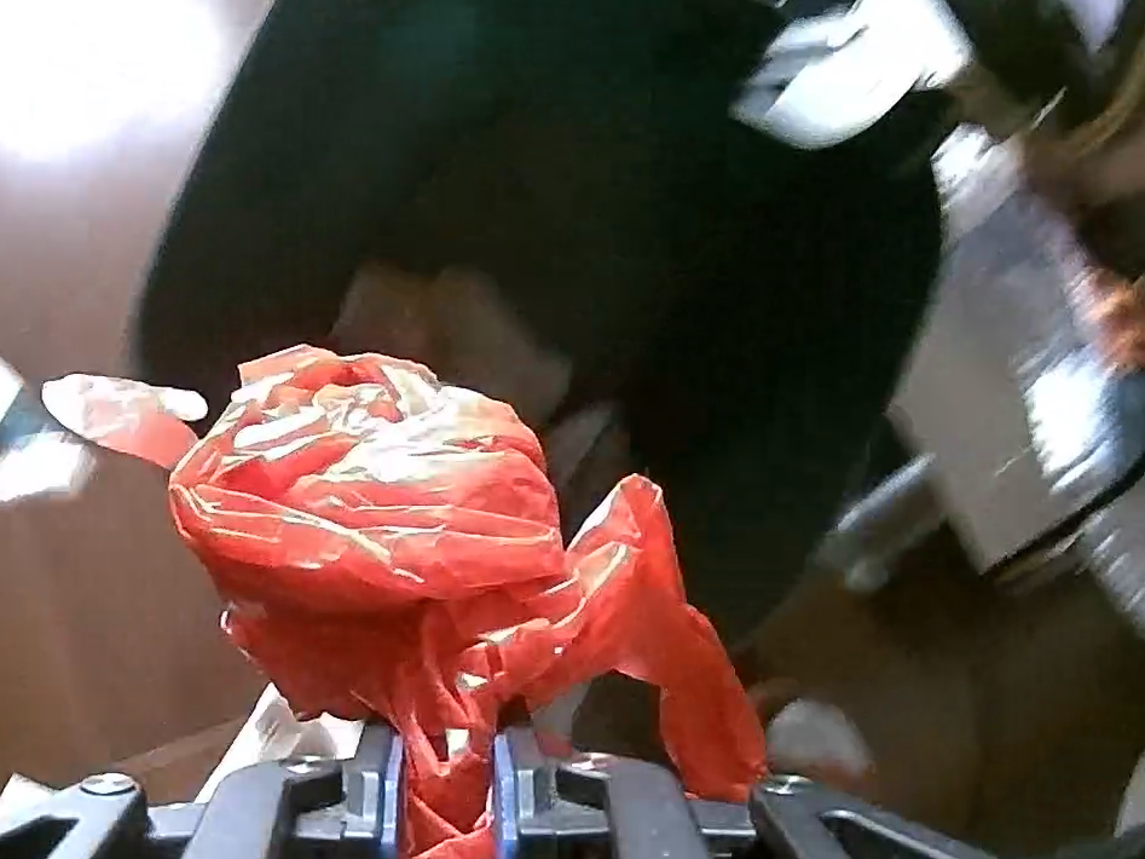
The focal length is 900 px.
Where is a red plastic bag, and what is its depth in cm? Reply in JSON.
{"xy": [365, 508], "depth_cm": 13.0}
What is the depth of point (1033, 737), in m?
0.577
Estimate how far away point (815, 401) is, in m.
0.279
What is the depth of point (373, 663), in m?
0.128
